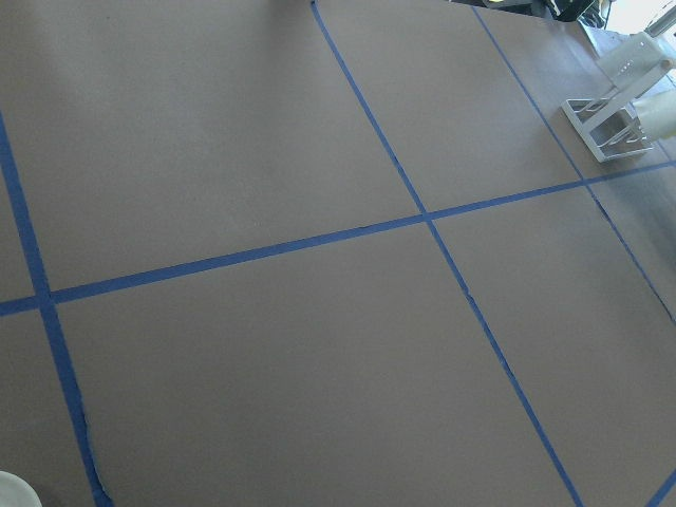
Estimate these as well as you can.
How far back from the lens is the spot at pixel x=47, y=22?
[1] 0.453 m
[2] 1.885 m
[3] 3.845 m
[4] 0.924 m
[1]
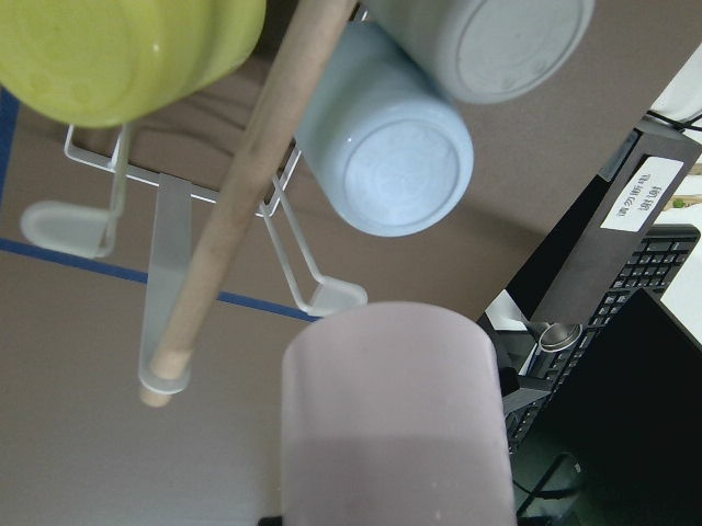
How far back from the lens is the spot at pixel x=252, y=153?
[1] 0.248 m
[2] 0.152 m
[2]
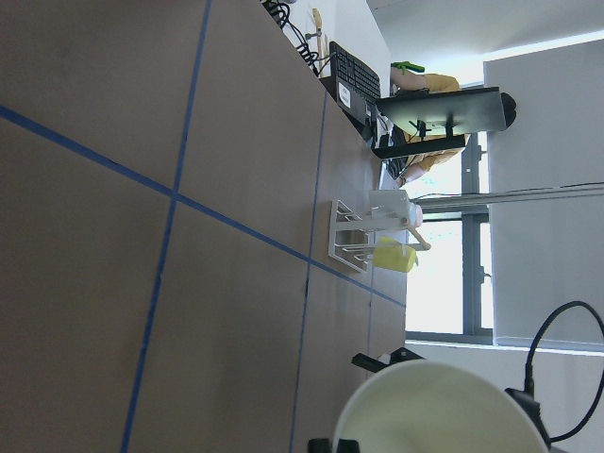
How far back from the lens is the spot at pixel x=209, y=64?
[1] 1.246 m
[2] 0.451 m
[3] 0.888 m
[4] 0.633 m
[4]
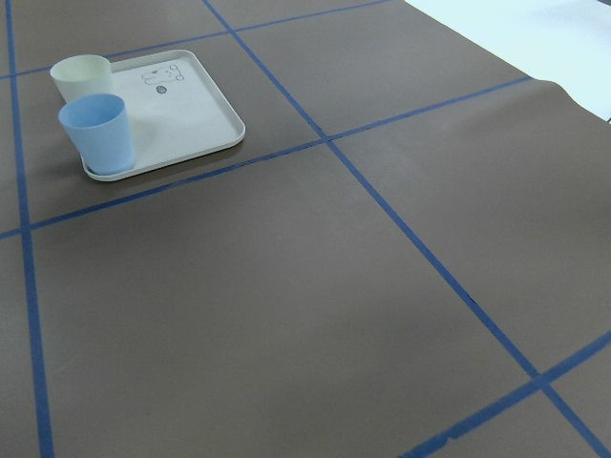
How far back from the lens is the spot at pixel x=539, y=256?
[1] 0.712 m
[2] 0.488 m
[2]
